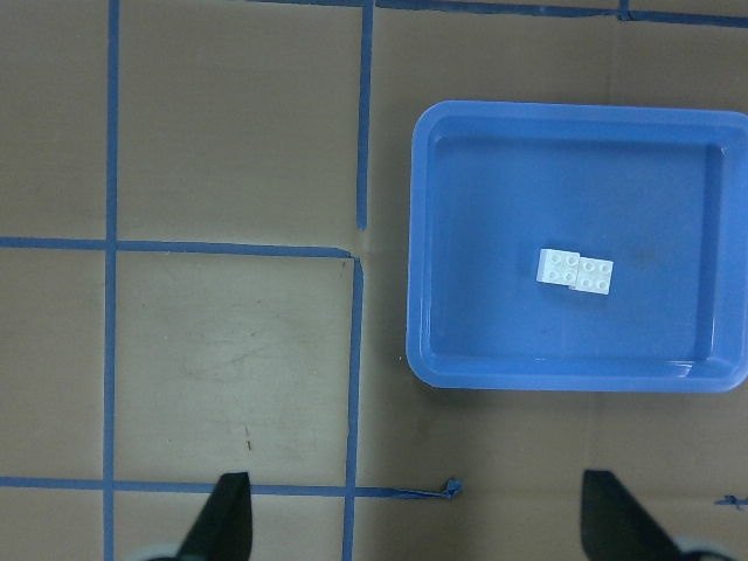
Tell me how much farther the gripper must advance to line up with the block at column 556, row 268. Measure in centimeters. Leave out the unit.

36

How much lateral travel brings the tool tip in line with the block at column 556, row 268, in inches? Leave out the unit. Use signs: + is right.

+6

